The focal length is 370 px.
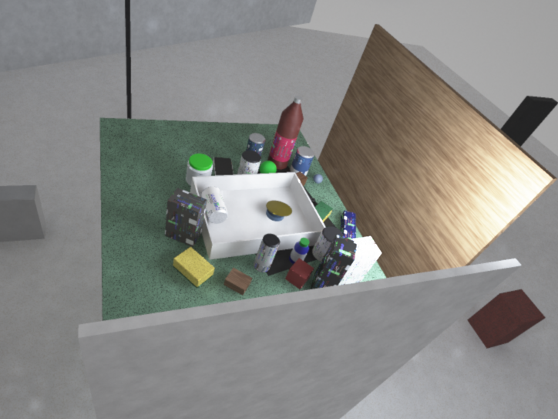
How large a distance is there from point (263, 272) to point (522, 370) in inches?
79.89

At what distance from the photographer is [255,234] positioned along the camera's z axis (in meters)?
1.275

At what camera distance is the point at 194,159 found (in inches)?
51.85

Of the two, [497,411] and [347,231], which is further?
[497,411]

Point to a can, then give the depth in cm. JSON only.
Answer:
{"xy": [302, 160], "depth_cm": 149.8}

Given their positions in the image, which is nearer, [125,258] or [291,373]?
[291,373]

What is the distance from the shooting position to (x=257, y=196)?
1.410 meters

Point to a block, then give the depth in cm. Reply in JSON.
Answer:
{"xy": [237, 281], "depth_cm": 109.4}

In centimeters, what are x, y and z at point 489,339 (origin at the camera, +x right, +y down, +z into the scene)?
(127.4, 78.5, 230.9)

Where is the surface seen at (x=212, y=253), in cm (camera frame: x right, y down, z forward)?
(-20.3, 13.4, 113.8)

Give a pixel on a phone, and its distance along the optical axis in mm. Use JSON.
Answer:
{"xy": [223, 166], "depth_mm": 1471}

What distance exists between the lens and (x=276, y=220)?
4.391ft

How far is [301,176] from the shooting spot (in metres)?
1.499

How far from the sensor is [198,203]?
3.570 feet

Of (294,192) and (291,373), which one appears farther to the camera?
(294,192)

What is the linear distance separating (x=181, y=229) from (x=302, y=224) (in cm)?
44.8

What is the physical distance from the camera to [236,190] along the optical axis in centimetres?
140.2

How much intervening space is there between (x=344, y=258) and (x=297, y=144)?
2.693 ft

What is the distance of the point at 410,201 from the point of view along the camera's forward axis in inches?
57.59

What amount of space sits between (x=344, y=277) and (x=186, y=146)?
0.813 meters
